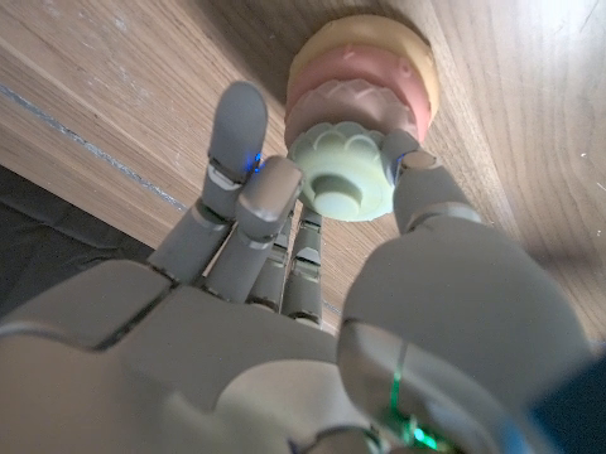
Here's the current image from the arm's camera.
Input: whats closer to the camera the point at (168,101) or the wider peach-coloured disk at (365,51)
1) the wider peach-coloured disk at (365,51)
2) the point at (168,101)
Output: 1
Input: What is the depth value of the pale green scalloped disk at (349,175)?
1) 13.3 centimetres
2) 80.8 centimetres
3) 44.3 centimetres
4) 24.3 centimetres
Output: 1
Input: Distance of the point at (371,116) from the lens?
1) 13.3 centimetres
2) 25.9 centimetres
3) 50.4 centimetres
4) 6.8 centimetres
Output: 1
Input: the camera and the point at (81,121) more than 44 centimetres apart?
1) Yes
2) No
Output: 2
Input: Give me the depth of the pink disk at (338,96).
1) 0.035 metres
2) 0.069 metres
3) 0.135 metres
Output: 3
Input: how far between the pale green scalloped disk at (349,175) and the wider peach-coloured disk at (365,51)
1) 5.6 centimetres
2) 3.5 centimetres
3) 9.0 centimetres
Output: 1
